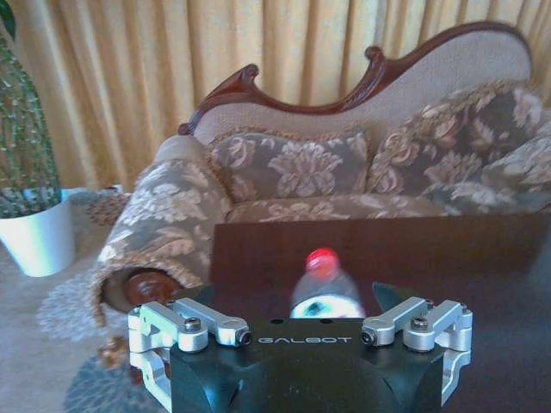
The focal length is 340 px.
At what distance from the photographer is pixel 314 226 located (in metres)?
0.508

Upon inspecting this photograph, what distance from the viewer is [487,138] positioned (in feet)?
4.709

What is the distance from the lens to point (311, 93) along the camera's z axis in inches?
82.92

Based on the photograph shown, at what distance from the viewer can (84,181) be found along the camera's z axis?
218.8cm

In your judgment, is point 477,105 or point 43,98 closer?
point 477,105

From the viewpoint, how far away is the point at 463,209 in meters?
1.267

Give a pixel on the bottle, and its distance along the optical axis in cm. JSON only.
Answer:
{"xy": [323, 290], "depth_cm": 31.2}

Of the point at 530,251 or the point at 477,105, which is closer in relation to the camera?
the point at 530,251

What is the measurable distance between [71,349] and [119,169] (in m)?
1.211

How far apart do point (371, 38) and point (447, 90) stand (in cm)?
64.5

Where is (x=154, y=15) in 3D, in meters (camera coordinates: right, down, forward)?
(-0.656, -1.047, 1.804)

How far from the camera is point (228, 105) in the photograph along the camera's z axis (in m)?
1.529

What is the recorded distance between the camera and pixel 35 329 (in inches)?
53.08

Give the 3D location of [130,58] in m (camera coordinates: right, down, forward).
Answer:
(-0.826, -0.859, 1.899)

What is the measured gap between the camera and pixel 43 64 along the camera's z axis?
6.024 ft

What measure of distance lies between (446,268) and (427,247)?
4.6cm

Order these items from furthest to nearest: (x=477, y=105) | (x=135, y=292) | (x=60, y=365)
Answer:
(x=477, y=105) > (x=60, y=365) > (x=135, y=292)

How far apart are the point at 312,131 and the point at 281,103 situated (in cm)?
21.2
